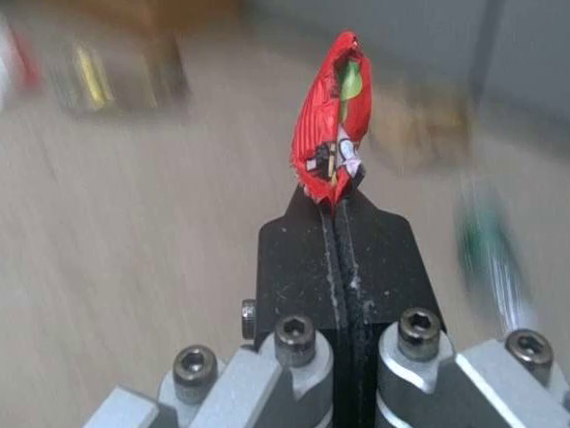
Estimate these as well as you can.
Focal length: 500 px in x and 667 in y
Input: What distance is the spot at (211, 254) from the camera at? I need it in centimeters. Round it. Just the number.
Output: 55
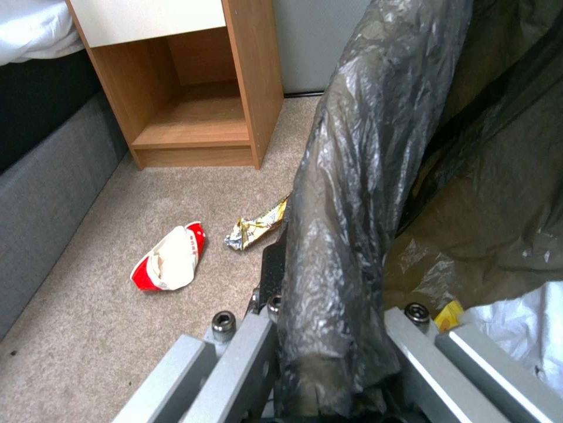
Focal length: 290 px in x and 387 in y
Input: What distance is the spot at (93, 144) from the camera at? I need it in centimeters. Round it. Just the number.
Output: 69
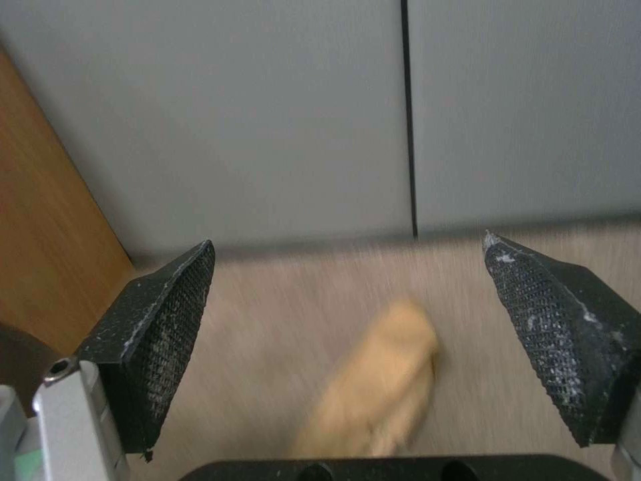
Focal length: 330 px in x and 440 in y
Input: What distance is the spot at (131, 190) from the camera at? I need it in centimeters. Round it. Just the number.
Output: 50
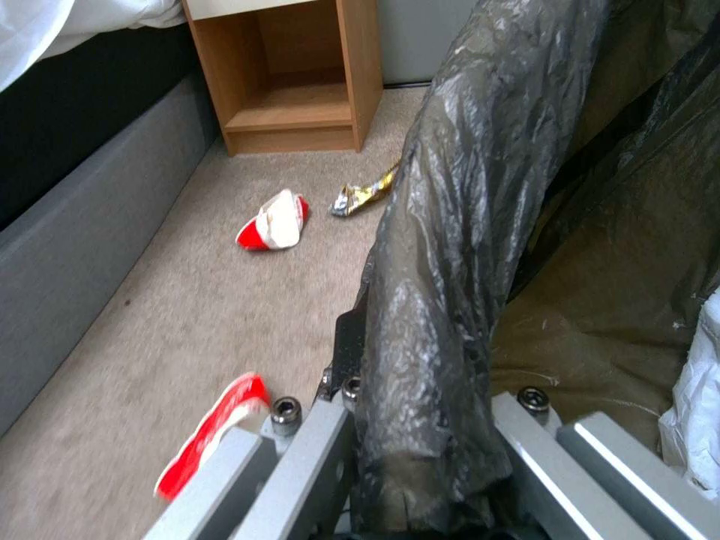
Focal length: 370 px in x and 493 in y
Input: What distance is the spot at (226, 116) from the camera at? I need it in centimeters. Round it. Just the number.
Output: 92
